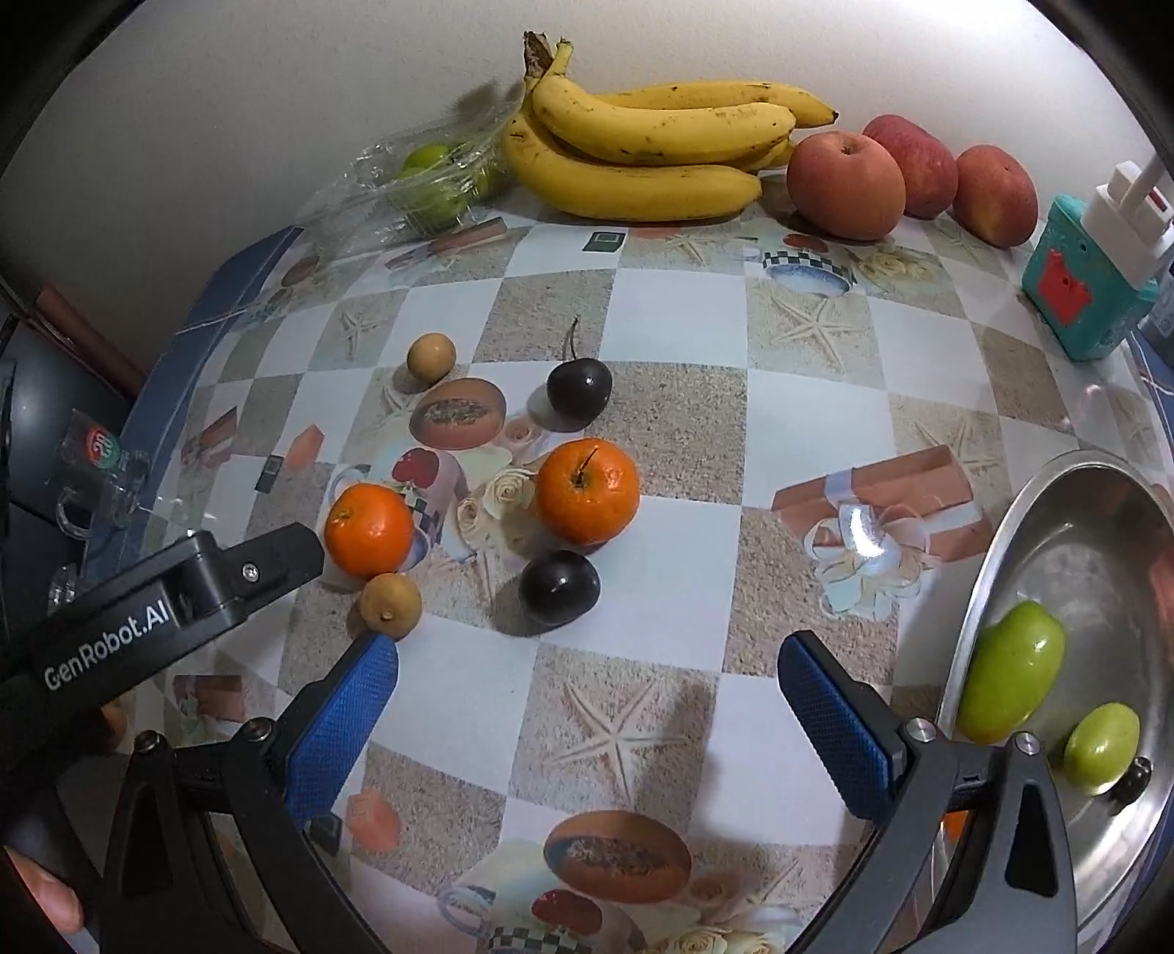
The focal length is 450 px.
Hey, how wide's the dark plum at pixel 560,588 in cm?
2.8 centimeters
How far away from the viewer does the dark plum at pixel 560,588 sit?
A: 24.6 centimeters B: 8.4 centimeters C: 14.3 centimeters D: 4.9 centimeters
C
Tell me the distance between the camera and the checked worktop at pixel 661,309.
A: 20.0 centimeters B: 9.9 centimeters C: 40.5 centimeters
A
